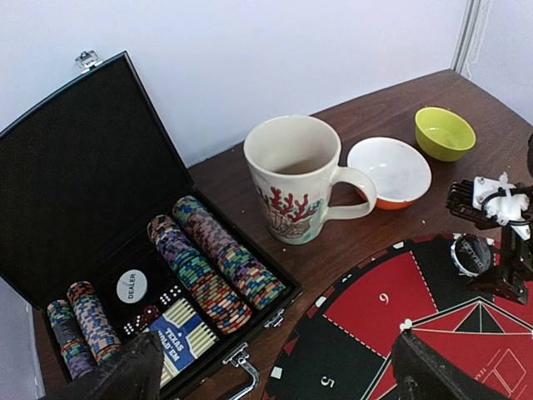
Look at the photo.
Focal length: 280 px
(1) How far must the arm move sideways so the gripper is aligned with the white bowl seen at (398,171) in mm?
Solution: Right by 174 mm
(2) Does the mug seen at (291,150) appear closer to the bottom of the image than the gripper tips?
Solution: No
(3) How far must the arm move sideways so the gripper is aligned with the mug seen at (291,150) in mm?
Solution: Right by 15 mm
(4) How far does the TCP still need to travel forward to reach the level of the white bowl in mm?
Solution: 306 mm
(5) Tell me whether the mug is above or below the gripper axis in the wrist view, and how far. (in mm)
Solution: Up by 14 mm
